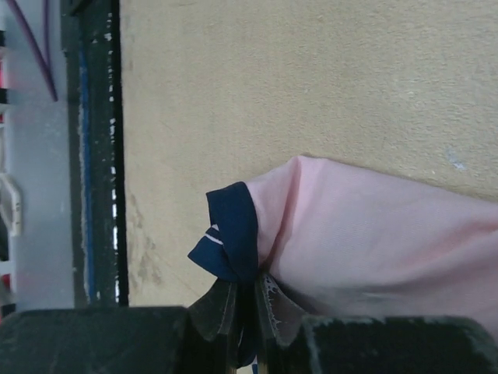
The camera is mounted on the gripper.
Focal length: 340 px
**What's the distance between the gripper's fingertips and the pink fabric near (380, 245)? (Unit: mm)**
The gap is 60 millimetres.

